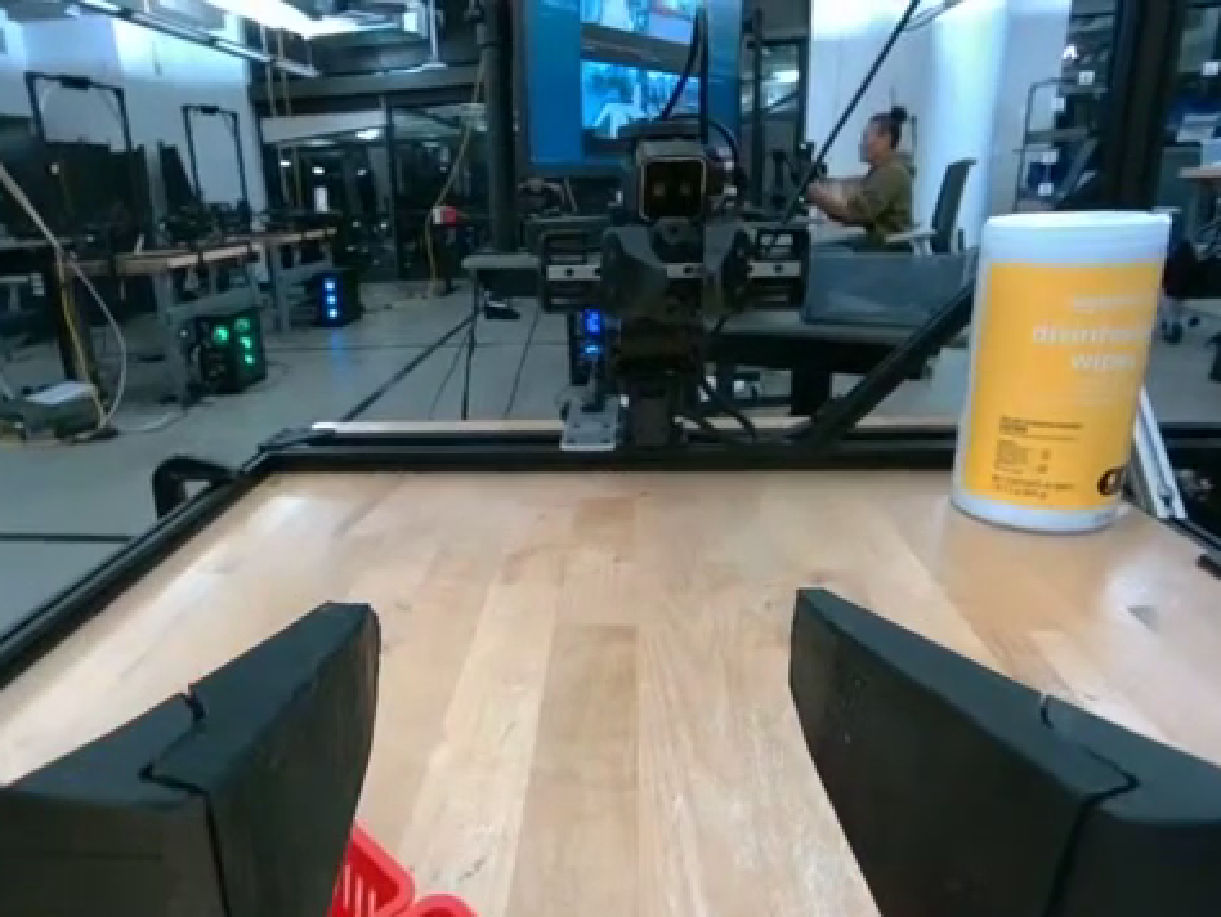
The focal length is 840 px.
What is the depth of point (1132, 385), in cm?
54.7
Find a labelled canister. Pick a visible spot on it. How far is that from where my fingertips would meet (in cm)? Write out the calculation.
Where the fingertips would meet: at (581, 618), depth ≈ 11.0 cm
Labelled canister: at (1072, 261), depth ≈ 52.4 cm
Forward = object depth - fingertip depth = 52.4 - 11.0 = 41.4 cm
Right of the fingertips ≈ 35.1 cm
Down from the fingertips ≈ -15.3 cm
Distance = sqrt(forward^2 + right^2 + down^2) = sqrt(41.4^2 + 35.1^2 + (-15.3)^2) = 56.4 cm
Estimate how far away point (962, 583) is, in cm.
51.3
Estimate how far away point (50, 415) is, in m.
4.011
